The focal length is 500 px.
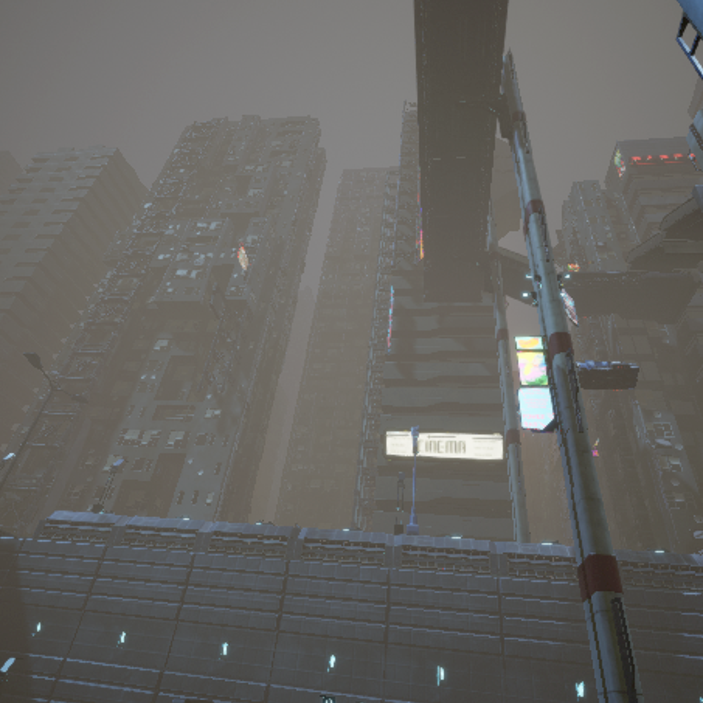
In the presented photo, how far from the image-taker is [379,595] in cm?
2856

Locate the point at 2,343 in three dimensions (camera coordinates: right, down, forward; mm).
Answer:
(-47216, -1253, 67179)

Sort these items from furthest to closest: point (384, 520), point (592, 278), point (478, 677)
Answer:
point (592, 278), point (384, 520), point (478, 677)

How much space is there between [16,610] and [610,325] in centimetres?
5328

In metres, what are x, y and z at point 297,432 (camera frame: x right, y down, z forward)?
(-8.54, 12.46, 79.21)

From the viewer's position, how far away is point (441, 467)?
45.3 meters

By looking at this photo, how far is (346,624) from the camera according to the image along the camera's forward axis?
2798 centimetres

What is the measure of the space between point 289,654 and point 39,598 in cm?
1600

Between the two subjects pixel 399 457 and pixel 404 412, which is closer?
pixel 399 457

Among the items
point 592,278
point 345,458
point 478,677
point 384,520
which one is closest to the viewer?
point 478,677

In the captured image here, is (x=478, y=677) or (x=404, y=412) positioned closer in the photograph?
(x=478, y=677)

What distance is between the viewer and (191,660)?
1113 inches

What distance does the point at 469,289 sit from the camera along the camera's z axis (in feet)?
169

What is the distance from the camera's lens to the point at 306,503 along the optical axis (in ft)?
243

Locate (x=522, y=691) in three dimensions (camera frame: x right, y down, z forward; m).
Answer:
(8.40, 16.60, 25.47)

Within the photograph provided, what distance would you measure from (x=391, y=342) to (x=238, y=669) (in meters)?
32.4

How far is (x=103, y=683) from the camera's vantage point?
2824 cm

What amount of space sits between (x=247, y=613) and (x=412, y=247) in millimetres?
43756

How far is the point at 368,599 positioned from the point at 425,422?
2055cm

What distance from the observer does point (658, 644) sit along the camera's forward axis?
83.8 feet

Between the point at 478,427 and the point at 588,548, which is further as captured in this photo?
the point at 478,427

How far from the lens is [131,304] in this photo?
203 feet

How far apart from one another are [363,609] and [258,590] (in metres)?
6.23
